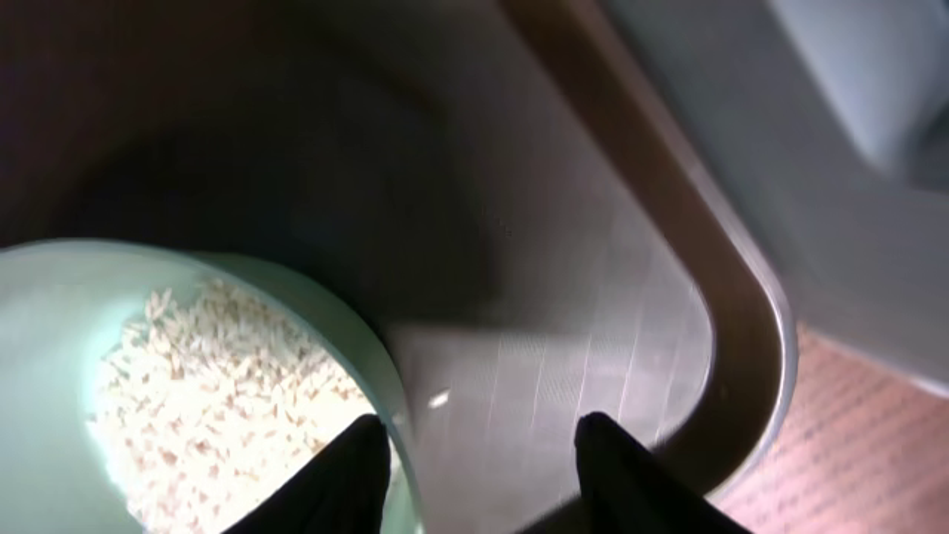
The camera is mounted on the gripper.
(1) how far forward must the claw go to be level with the rice
Measure in millimeters. Reply in plain English.
Solution: About 37 mm, forward only.
(2) teleop check: sideways distance from claw to the rice in millimeters? Reply in plain English.
Solution: Approximately 71 mm to the left.
